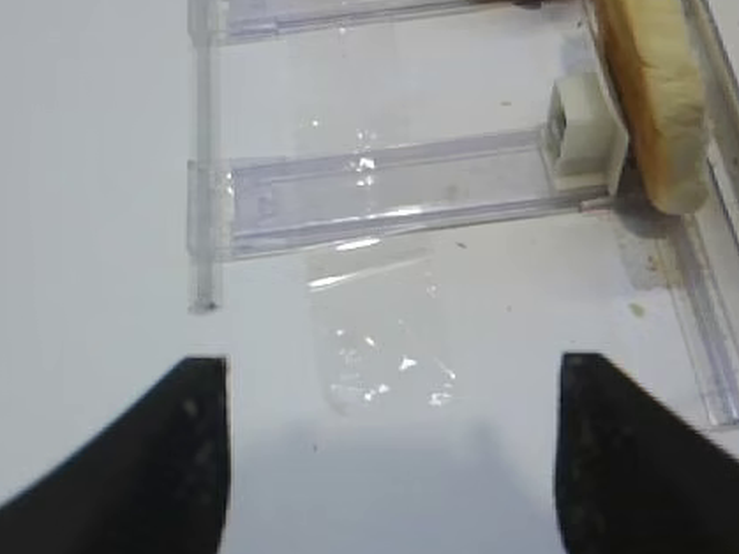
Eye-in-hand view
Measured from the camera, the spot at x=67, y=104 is 13.7 inches away.
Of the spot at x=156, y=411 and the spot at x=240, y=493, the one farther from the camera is the spot at x=240, y=493.
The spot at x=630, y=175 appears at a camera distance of 12.1 inches.
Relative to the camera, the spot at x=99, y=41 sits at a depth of 14.3 inches.
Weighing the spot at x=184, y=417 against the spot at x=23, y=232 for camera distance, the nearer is the spot at x=184, y=417.
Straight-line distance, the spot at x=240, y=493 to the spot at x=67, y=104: 6.9 inches.
